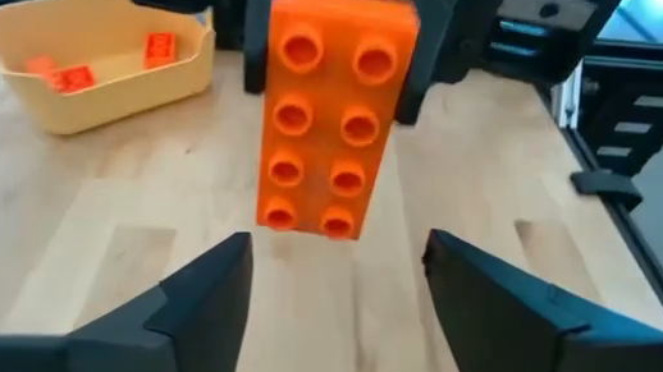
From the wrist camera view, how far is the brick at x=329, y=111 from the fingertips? approx. 4 centimetres
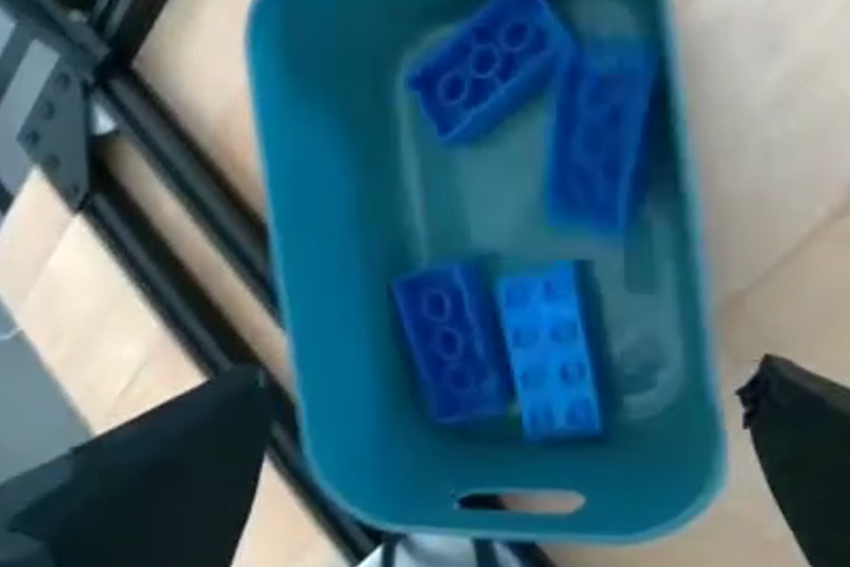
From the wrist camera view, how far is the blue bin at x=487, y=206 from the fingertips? approx. 19 centimetres
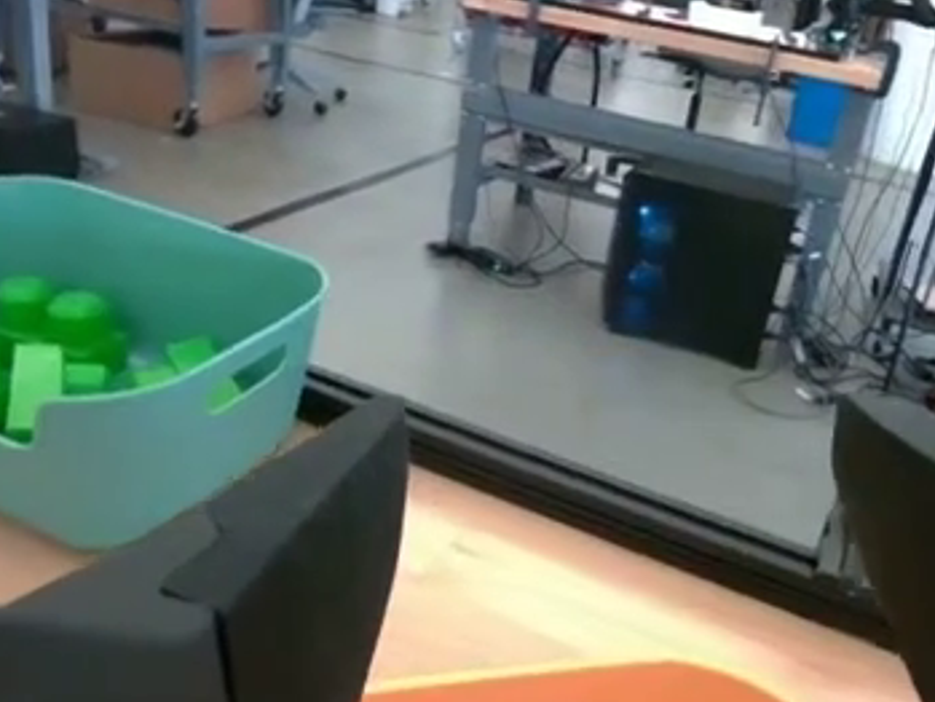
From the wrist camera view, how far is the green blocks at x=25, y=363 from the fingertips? approx. 33 centimetres
